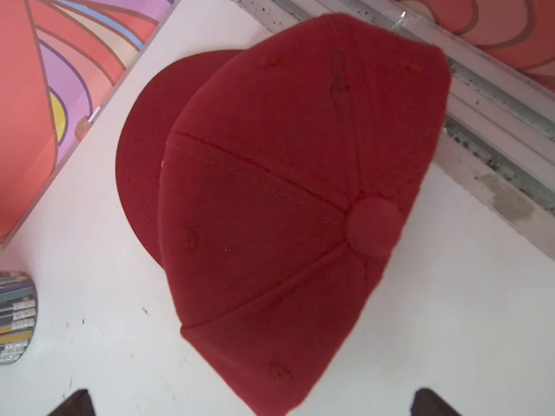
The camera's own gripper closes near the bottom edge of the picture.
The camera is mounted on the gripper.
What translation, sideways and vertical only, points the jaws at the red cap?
0.011 meters right; 0.062 meters up.
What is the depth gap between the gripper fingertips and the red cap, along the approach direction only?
0.054 meters.
